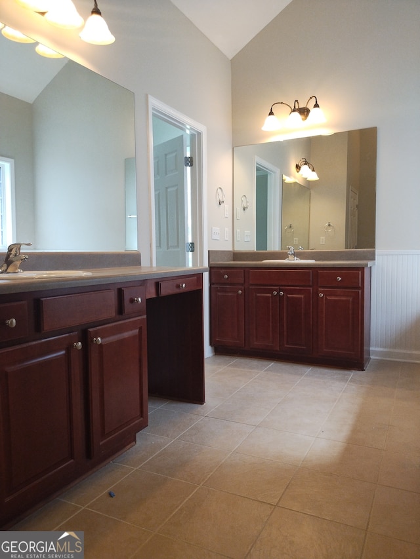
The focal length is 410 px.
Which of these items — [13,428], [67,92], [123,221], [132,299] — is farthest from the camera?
[123,221]

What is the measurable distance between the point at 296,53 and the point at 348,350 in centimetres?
256

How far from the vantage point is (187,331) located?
2414 millimetres

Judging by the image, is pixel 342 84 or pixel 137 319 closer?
pixel 137 319

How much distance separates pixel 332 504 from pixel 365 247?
2.38 m

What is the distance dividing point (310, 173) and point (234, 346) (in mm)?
1639

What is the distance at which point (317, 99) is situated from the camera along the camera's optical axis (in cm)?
353

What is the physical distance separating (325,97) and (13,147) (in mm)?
2646

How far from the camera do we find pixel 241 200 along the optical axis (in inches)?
154

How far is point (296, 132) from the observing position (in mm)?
3627

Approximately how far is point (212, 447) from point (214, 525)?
537 millimetres

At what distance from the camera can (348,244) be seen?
345cm

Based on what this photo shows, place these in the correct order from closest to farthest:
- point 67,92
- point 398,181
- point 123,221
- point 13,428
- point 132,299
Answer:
1. point 13,428
2. point 132,299
3. point 67,92
4. point 123,221
5. point 398,181

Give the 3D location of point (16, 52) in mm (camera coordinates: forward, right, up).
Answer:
(1855, -872, 1022)

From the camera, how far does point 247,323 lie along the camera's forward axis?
11.3 ft

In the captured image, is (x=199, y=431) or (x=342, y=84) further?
(x=342, y=84)

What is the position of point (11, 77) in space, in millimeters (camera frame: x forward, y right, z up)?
(1840, -886, 905)

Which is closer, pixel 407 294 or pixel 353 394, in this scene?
pixel 353 394

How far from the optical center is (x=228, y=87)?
384cm

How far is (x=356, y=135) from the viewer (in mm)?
3387

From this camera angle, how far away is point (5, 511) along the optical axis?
1.22 m

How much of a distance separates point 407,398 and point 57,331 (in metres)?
2.09

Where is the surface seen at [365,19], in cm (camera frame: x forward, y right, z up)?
(329, 124, 207)
